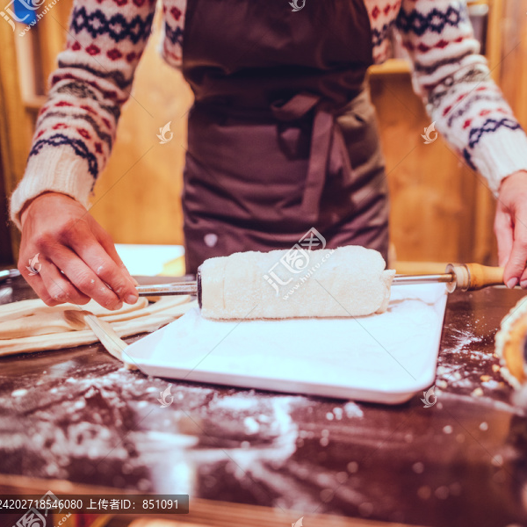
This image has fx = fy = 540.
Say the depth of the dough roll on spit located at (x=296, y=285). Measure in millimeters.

~613 mm

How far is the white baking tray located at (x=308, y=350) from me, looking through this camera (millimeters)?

~538 mm

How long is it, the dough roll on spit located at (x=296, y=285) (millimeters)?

~218 mm

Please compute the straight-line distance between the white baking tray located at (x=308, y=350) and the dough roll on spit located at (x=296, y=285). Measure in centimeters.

~9.8 cm

